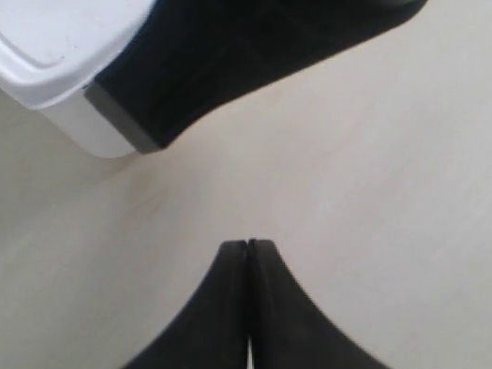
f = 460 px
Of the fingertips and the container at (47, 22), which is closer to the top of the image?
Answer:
the container at (47, 22)
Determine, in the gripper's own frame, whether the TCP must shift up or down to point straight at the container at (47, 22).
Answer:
up
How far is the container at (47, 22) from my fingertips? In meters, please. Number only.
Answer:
0.149
